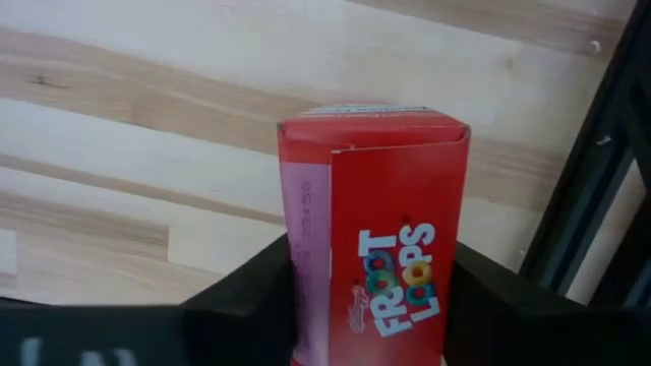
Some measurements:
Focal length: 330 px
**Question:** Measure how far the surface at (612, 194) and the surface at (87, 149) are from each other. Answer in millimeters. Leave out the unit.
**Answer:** 314

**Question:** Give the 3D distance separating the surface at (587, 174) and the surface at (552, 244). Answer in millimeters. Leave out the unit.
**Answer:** 45

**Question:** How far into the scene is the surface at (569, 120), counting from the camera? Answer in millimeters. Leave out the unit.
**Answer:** 188

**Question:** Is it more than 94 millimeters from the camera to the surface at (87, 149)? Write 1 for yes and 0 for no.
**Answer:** 1

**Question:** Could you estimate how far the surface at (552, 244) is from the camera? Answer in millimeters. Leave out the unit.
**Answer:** 194

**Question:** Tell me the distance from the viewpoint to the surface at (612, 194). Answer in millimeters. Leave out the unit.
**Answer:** 188

